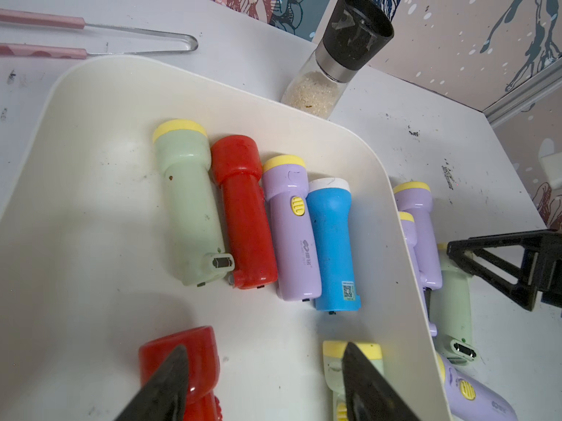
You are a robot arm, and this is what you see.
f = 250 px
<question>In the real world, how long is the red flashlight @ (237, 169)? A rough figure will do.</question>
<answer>5 inches.</answer>
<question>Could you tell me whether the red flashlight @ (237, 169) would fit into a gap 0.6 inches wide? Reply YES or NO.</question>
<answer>NO.</answer>
